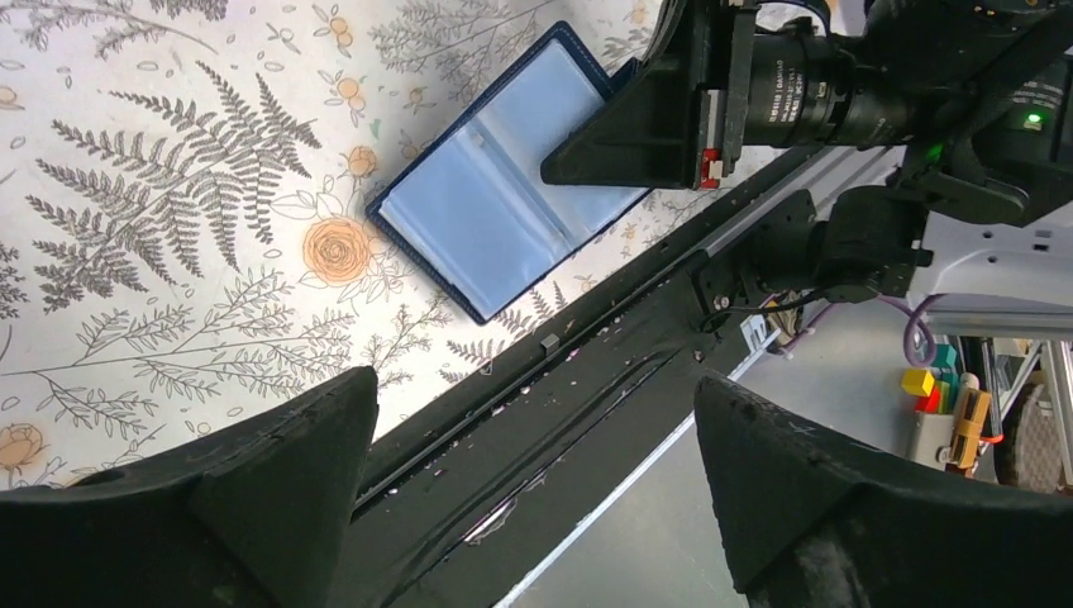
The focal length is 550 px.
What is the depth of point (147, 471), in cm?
7.6
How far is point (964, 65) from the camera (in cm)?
23.8
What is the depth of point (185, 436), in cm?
28.7
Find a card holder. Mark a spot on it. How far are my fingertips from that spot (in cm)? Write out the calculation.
Where the fingertips would meet: pixel (531, 378), depth ≈ 14.9 cm
Card holder: pixel (504, 190), depth ≈ 31.6 cm
Forward = object depth - fingertip depth = 31.6 - 14.9 = 16.7 cm
Right of the fingertips ≈ -1.8 cm
Down from the fingertips ≈ -8.8 cm
Distance = √(forward² + right² + down²) = √(16.7² + (-1.8)² + (-8.8)²) = 19.0 cm
